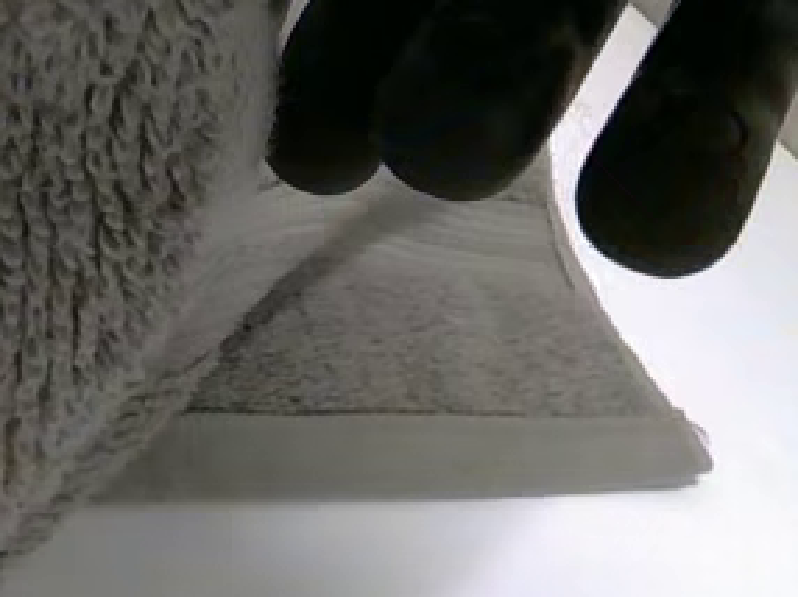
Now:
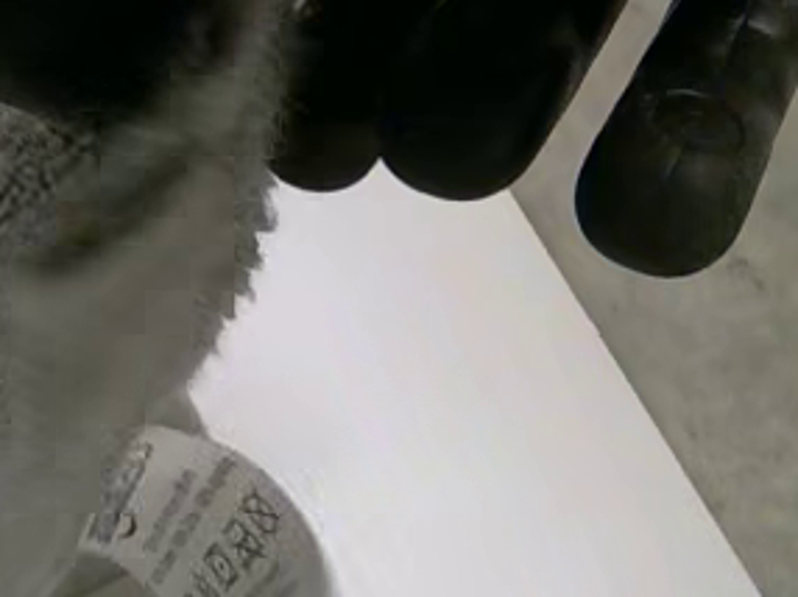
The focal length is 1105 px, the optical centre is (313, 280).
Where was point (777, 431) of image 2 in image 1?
out of view
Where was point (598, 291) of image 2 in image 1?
out of view
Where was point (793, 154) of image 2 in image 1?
out of view
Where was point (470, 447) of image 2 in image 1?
out of view
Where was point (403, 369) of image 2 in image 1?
out of view
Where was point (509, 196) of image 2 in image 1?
out of view
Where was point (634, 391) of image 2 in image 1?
out of view
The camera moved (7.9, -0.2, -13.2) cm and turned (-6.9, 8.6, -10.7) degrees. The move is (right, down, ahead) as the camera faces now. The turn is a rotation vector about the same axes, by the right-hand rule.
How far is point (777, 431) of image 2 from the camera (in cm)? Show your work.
Same point in image 1: out of view, so can't triangulate
Estimated depth ≈ 72.2 cm
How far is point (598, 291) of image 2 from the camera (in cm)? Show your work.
Same point in image 1: out of view, so can't triangulate
Estimated depth ≈ 76.2 cm
